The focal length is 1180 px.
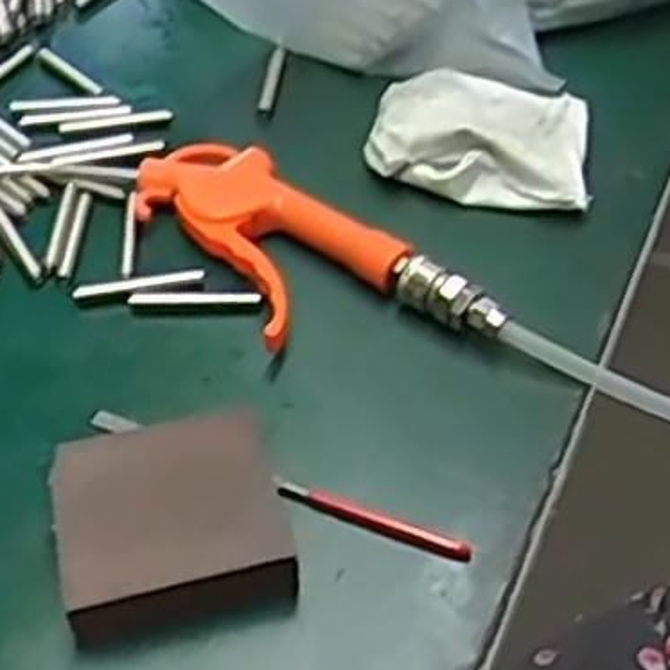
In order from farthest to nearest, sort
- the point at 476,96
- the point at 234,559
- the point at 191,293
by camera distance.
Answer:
the point at 476,96, the point at 191,293, the point at 234,559

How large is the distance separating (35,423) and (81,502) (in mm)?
80

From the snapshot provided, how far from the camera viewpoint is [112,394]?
495 mm

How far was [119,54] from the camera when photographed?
2.251ft

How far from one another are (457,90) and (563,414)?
0.20 metres

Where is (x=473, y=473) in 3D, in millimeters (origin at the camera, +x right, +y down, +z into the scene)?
(55, 55, 478)

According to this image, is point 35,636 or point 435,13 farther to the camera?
point 435,13

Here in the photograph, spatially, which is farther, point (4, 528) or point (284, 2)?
point (284, 2)

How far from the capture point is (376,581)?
1.436 feet

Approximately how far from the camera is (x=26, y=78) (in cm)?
67.0

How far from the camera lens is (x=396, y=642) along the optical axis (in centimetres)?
42.2

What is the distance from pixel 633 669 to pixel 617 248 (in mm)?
266

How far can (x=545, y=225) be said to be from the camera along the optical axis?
574 millimetres

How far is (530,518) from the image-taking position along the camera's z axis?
45.6 centimetres

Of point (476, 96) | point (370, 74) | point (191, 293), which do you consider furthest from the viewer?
point (370, 74)

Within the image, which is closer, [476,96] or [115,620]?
[115,620]

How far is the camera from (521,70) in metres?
0.65

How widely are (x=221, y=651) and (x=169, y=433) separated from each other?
0.257ft

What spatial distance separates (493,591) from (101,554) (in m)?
0.14

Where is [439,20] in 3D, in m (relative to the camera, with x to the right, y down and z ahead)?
(0.058, -0.176, 0.650)

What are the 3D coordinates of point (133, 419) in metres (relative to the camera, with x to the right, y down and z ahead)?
(-0.083, 0.035, 0.487)

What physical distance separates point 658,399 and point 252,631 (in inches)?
7.68

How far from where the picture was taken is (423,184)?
1.911ft
